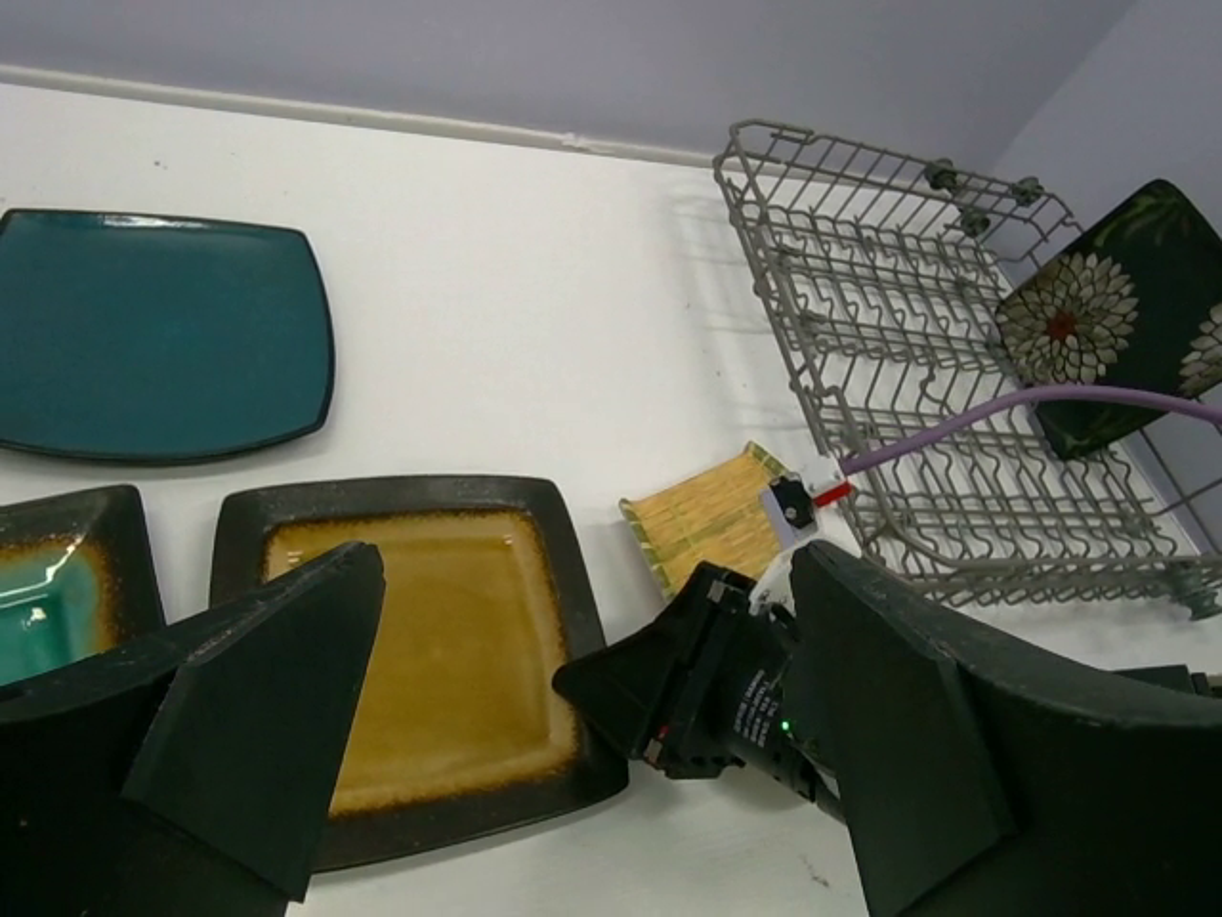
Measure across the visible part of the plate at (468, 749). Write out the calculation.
Real size ≈ 19.5 cm
Edges: (373, 480), (463, 839)
Size in pixels = √((463 − 373)² + (839 − 480)²) = 370 px
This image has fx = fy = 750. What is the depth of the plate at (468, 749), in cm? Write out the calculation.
Depth = focal length × real size ÷ size in pixels = 750 × 19.5 ÷ 370 = 39.5 cm
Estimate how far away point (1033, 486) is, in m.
0.662
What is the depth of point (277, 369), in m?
0.447
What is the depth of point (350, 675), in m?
0.132
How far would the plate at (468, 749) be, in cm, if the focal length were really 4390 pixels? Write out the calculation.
Depth = focal length × real size ÷ size in pixels = 4390 × 19.5 ÷ 370 = 231.4 cm
